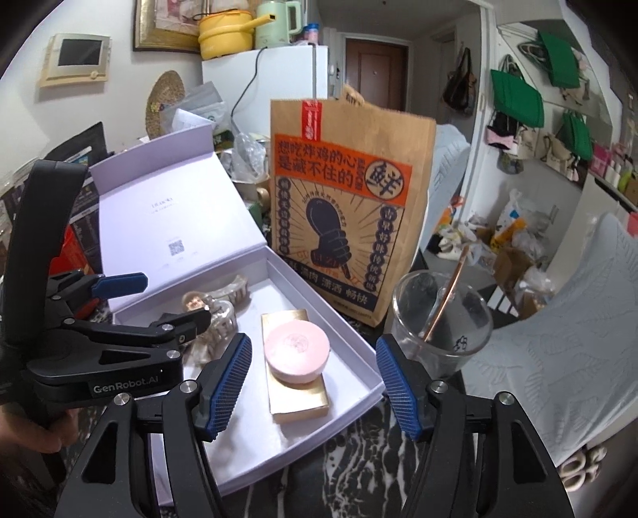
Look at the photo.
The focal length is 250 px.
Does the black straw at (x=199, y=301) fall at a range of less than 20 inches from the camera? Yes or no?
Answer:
not found
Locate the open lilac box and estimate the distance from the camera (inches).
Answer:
(x=318, y=307), 10 inches
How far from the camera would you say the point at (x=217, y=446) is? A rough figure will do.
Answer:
7 inches
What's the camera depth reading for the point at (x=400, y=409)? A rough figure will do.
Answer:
3 inches
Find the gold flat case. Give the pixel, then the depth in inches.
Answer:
(x=295, y=394), 7 inches
